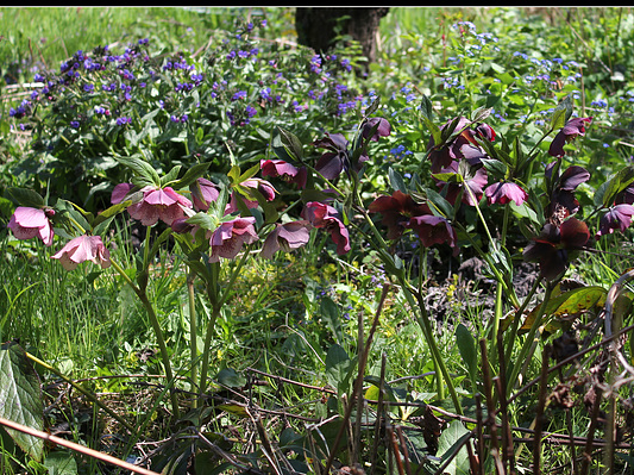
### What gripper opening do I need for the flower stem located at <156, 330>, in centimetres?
0.6 cm.

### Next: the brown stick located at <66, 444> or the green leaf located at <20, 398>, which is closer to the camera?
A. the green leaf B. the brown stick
B.

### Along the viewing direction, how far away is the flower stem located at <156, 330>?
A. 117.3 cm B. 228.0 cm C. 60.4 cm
A.

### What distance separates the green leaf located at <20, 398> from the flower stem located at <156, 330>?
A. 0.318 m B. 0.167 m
B.

